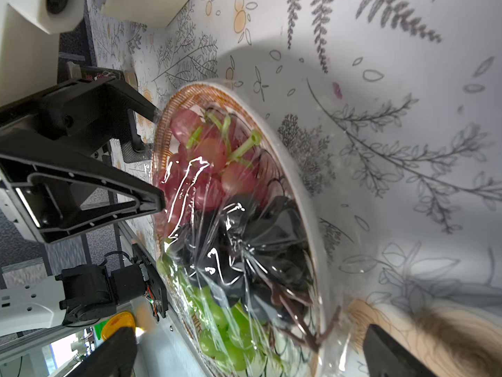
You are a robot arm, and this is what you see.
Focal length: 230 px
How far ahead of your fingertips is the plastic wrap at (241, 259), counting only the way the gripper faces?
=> 1.2 inches
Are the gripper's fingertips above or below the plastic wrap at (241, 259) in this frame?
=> Below
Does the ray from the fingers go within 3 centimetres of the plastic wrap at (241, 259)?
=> Yes
